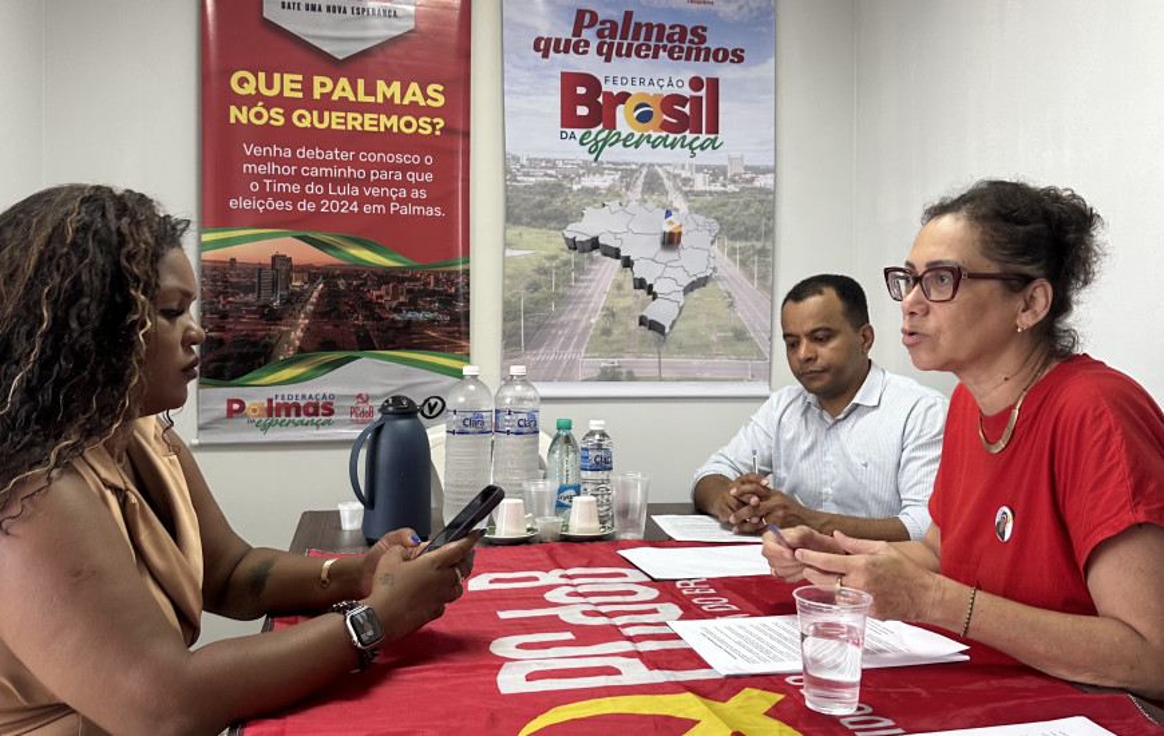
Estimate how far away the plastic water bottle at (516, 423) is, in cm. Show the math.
Opposite edges: (517, 365), (516, 497)
Real span ≈ 32.9 cm
Span in pixels = √((517 - 516)² + (497 - 365)²) = 132 px
Focal length ≈ 880 px
Distance = focal length × real span / span in pixels = 880 × 32.9 / 132 = 219.3 cm
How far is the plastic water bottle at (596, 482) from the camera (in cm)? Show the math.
Opposite edges: (602, 420), (602, 527)
Real span ≈ 25.3 cm
Span in pixels = 527 - 420 = 107 px
Distance = focal length × real span / span in pixels = 880 × 25.3 / 107 = 208.1 cm
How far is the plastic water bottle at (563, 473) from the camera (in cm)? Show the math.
Opposite edges: (563, 418), (563, 517)
Real span ≈ 24.9 cm
Span in pixels = 517 - 418 = 99 px
Distance = focal length × real span / span in pixels = 880 × 24.9 / 99 = 221.3 cm
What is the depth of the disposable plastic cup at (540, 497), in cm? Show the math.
Opposite edges: (534, 480), (534, 521)
Real span ≈ 9.4 cm
Span in pixels = 521 - 480 = 41 px
Distance = focal length × real span / span in pixels = 880 × 9.4 / 41 = 201.8 cm
